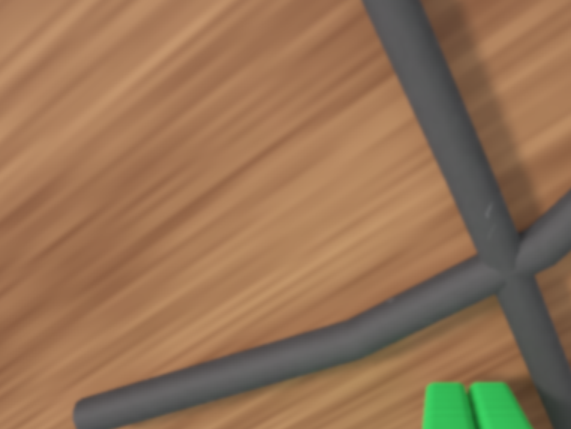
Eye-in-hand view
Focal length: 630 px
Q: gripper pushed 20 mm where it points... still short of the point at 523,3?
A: Nope
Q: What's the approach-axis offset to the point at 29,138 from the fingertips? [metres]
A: The point at 29,138 lies ahead of the gripper tips, along the gripper axis, by 0.006 m.
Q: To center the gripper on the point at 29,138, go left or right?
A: The point at 29,138 is positioned to the gripper's left.
